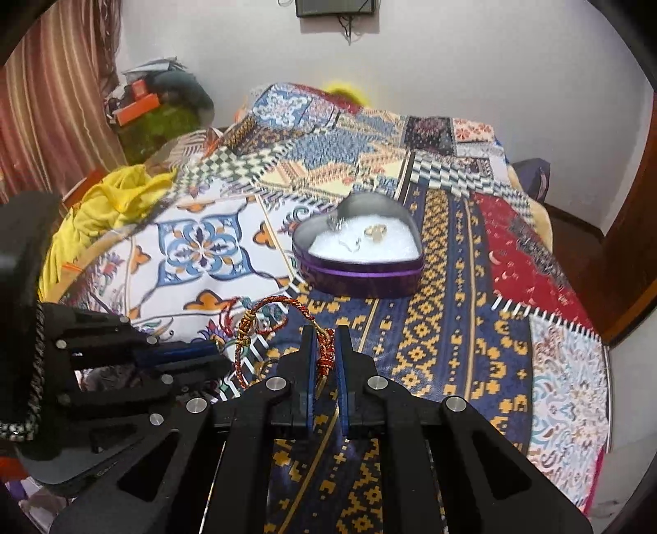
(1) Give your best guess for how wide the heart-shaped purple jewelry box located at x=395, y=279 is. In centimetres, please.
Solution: ~9.6 cm
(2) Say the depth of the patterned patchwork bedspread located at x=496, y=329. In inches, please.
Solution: ~5.8 in
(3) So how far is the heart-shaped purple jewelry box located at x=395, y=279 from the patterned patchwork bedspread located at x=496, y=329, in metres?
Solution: ~0.085 m
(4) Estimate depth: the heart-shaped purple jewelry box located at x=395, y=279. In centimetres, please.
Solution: ~16.7 cm
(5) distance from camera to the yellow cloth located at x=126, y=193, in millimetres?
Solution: ~491 mm
